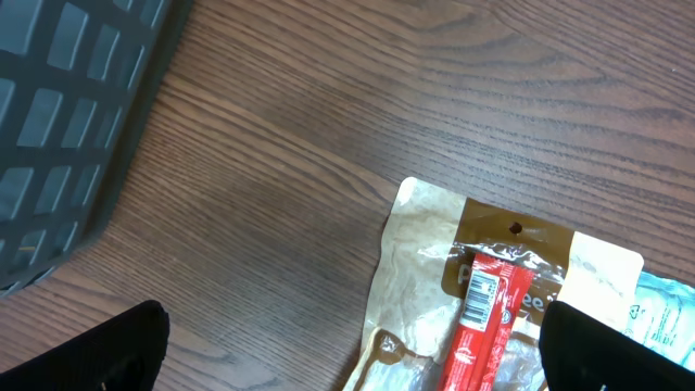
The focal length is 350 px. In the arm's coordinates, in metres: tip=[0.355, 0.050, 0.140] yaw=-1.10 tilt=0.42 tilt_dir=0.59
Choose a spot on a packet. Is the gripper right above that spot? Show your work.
Packet: pixel (442, 228)
Where the gripper would land: (358, 237)
Gap right in the image ~ 0.056 m
Gap up in the image ~ 0.008 m
Image right, in the arm's axes = (cos(yaw), sin(yaw)) = (cos(-1.10), sin(-1.10)) = (0.454, -0.891)
Image up, in the arm's axes = (-sin(yaw), cos(yaw)) = (0.891, 0.454)
Move = gap right * image right + gap up * image up = 0.056 * (0.454, -0.891) + 0.008 * (0.891, 0.454) = (0.033, -0.046) m
New position = tip + move = (0.355, 0.050) + (0.033, -0.046) = (0.388, 0.004) m
Distance to move = sqrt(0.033**2 + (-0.046)**2) = 0.057 m
Lined up (within 0.02 m)? 0.057 >= 0.02, so no
